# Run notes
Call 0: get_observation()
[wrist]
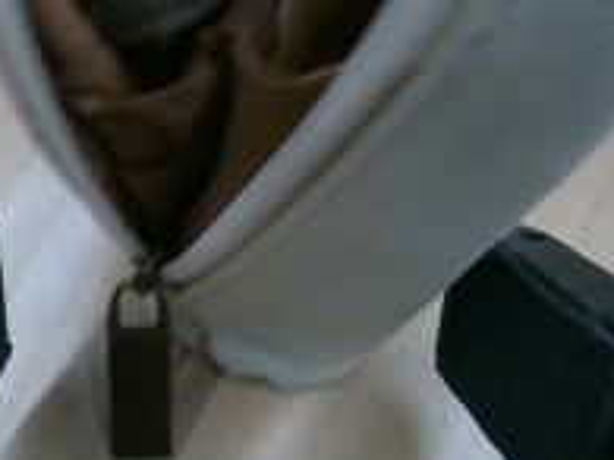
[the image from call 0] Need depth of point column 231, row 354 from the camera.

0.110 m.

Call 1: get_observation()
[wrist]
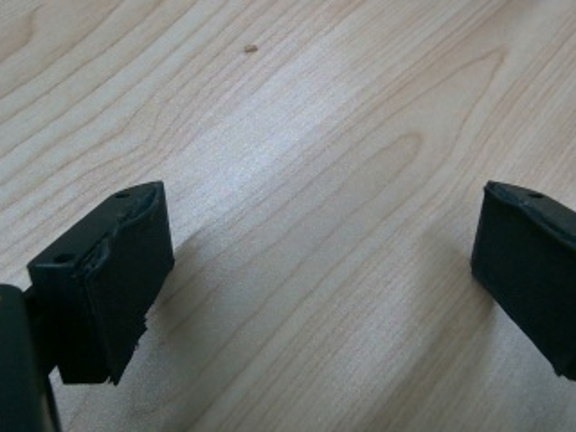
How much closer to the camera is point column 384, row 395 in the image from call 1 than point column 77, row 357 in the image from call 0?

0.023 m.

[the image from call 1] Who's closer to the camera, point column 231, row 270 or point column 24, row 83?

Point column 231, row 270.

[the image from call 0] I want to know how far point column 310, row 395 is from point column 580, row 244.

0.060 m.

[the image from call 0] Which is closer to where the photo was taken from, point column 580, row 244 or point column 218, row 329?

Point column 218, row 329.

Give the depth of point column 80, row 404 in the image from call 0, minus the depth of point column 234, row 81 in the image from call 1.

-0.020 m.

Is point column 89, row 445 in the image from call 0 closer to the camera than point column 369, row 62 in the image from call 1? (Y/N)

Y.

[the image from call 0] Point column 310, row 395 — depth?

0.114 m.

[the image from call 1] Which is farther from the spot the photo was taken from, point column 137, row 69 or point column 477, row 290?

Point column 137, row 69.

